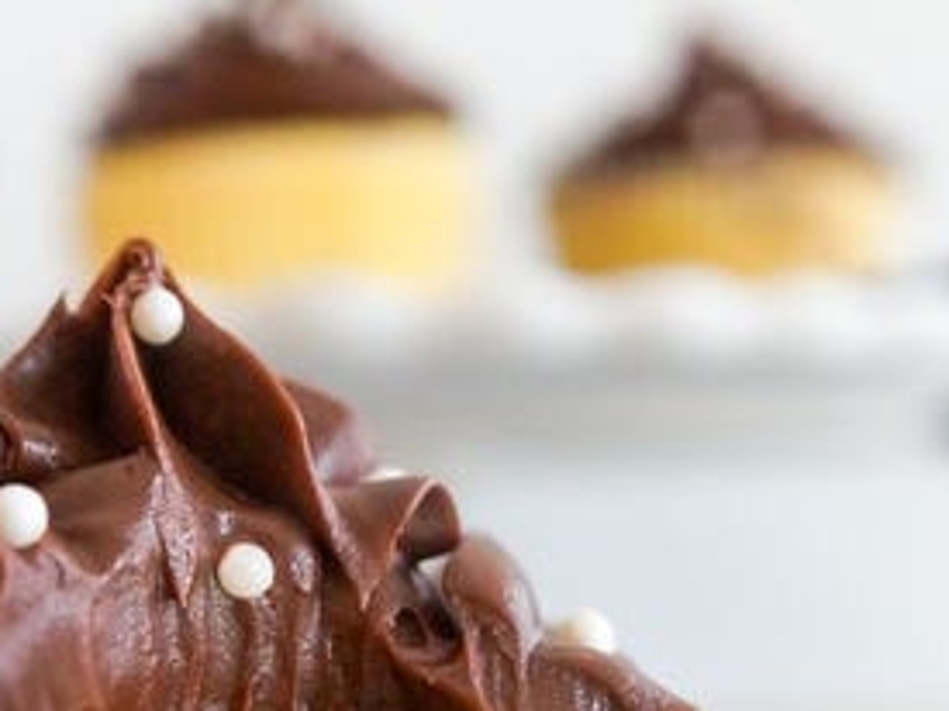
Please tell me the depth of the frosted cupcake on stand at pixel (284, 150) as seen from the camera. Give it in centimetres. The camera is 65.0 centimetres from the frosted cupcake on stand at pixel (284, 150).
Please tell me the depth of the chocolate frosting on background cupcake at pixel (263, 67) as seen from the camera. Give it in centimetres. The camera is 64.7 centimetres from the chocolate frosting on background cupcake at pixel (263, 67).
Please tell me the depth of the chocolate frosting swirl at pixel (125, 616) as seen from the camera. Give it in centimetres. The camera is 32.7 centimetres from the chocolate frosting swirl at pixel (125, 616).
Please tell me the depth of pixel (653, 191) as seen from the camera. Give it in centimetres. The camera is 69.7 centimetres from pixel (653, 191).
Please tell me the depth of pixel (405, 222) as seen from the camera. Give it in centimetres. The camera is 65.2 centimetres from pixel (405, 222).
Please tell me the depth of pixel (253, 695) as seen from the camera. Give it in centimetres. The camera is 33.5 centimetres from pixel (253, 695).
